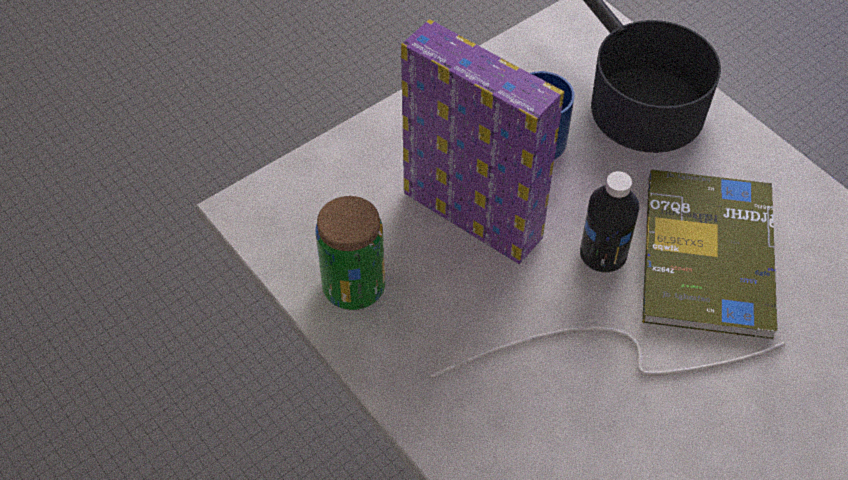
(1) How much is the width of the book?
A: 26 cm
B: 17 cm
Solution: B
(2) Is the bottle's width bigger than 3 cm?
A: No
B: Yes
Solution: B
(3) Depth to the box, please.
A: 137 cm
B: 80 cm
C: 234 cm
D: 400 cm
Solution: A
(4) Judging by the image, how wide do you think the jar is?
A: 8 cm
B: 12 cm
C: 17 cm
Solution: A
(5) how far is it the jar at pixel 351,252 to the bottle at pixel 609,224
A: 65 cm
B: 272 cm
C: 32 cm
D: 133 cm
Solution: C
(6) Roughly how far is the box at pixel 477,139 from the book at pixel 710,254 in the actual scene?
A: 62 cm
B: 36 cm
Solution: B
